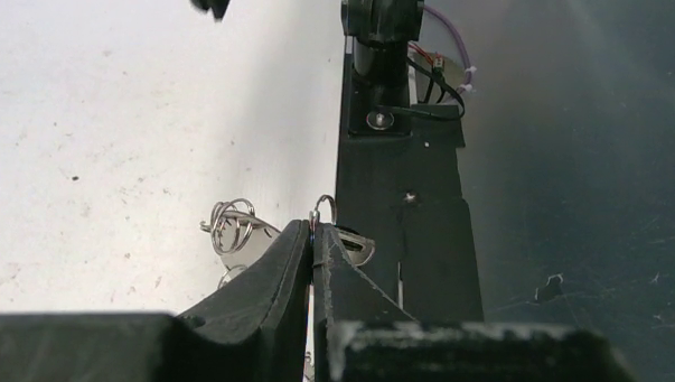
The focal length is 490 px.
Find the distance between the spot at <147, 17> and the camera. 68cm.
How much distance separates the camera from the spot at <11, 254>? 46cm.
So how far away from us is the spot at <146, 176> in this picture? 51cm.
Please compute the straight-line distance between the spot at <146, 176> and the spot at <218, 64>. 19cm.
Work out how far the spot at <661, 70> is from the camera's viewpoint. 59cm.
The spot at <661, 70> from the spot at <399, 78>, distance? 33cm.
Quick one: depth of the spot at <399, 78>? 56cm.
